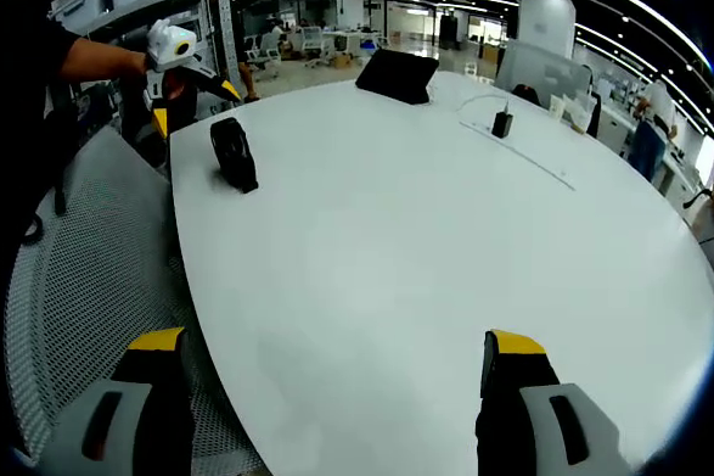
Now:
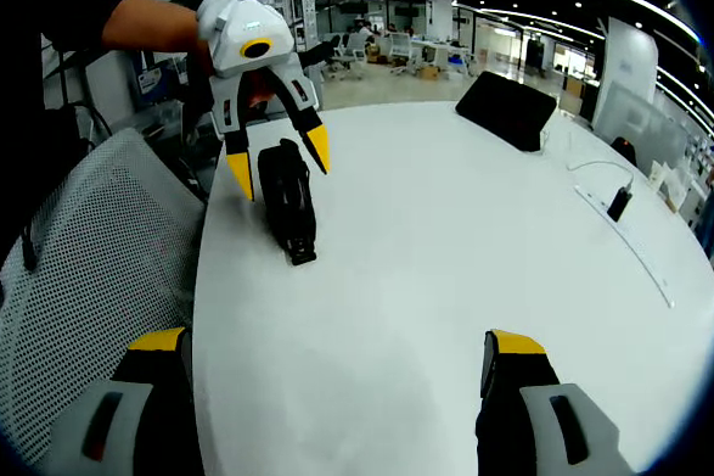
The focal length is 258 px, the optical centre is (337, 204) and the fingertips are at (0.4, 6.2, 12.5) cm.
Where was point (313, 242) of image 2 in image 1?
[255, 178]
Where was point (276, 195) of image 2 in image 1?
[227, 145]
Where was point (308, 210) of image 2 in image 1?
[248, 157]
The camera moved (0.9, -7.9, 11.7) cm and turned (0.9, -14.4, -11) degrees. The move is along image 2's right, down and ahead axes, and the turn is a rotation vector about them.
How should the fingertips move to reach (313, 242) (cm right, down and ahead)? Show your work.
Same point in image 1: (255, 178)
Lens distortion: small
Without the rotation = (255, 178) rotated by (-0.9, 14.4, 11) degrees = (328, 175)
Shift in y = 175 - 242 = -67 px
Pixels from centre = 175 - 204 = -29 px
Depth = (focal length * move down - pixels from centre * move ahead) / shift = (258 * (-7.9) - (-29) * 11.7) / (-67) = (-2038.2 - (-339.3)) / (-67) = -1698.9 / (-67) = 25.4 cm
Right of the camera = (x - centre x) * depth / focal length = (313 - 337) * 25.4 / 258 = -2.4 cm
Down from the camera = (y - centre y) * depth / focal length = (242 - 204) * 25.4 / 258 = 3.7 cm
From the fingertips = (right, down, depth) - fingertips = (-2.4, 3.7, 25.4) - (0.4, 6.2, 12.5) = (-2.8, -2.5, 12.9) cm
Is that point where the fingertips would close? no
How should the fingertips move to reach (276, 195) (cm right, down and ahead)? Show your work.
Same point in image 1: (227, 145)
Lens distortion: too large to triangulate
Depth: about 23.7 cm
Right of the camera = (x - centre x) * depth / focal length = (276 - 337) * 23.7 / 258 = -5.6 cm
Down from the camera = (y - centre y) * depth / focal length = (195 - 204) * 23.7 / 258 = -0.8 cm
From the fingertips = (right, down, depth) - fingertips = (-5.6, -0.8, 23.7) - (0.4, 6.2, 12.5) = (-6.0, -7.0, 11.2) cm
Is that point where the fingertips would close? no
